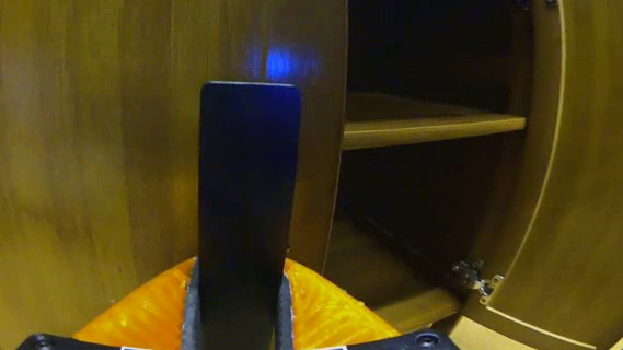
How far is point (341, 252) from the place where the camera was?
0.535 meters

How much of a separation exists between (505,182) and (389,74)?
259mm

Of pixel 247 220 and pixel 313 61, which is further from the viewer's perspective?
pixel 313 61

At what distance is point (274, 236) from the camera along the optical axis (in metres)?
0.121

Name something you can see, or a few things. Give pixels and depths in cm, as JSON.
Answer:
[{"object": "black handle", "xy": [249, 212], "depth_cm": 11.7}]

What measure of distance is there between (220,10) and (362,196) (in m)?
0.503

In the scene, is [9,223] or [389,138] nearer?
[9,223]

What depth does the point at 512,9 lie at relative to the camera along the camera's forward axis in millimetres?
278

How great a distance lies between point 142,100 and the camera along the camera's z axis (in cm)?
13.4

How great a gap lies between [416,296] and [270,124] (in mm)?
410

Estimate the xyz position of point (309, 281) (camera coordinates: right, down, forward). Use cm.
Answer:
(0.1, 4.7, 13.0)

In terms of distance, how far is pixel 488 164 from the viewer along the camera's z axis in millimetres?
355

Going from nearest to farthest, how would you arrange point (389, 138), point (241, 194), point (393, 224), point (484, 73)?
point (241, 194), point (389, 138), point (484, 73), point (393, 224)

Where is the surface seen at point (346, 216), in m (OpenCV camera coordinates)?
(0.065, 0.085, 0.633)

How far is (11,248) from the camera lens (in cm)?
13.7

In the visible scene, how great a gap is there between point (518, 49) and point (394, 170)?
0.277 meters

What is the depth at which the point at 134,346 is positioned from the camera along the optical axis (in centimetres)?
8.2

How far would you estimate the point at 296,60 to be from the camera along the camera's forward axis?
0.457 ft
